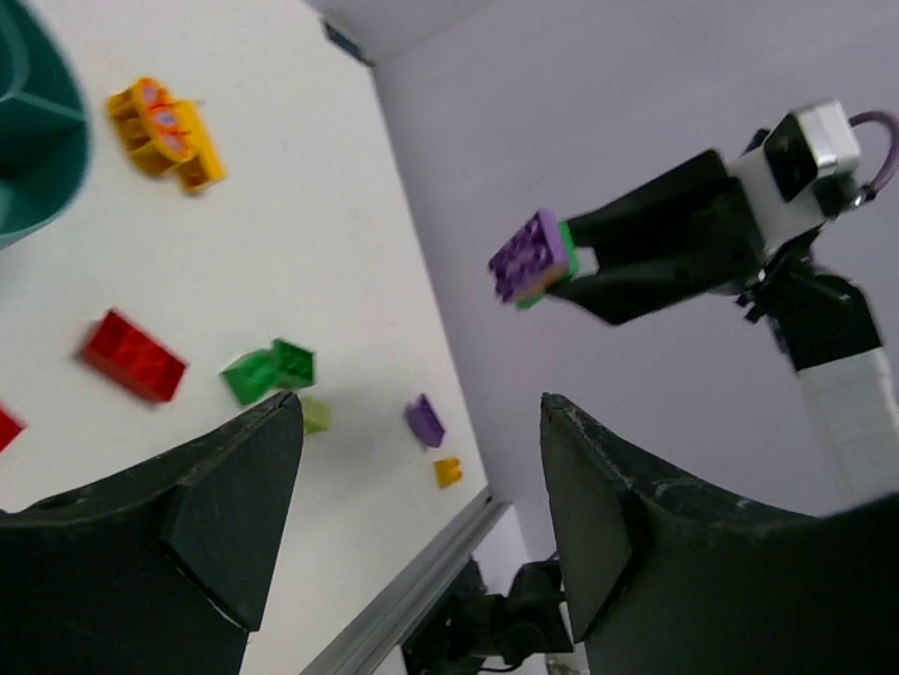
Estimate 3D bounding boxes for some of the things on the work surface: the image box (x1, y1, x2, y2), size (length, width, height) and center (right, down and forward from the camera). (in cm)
red toy block: [80, 309, 187, 402], [6.0, 3.0, 2.0], [-20.5, 1.6, 34.6] cm

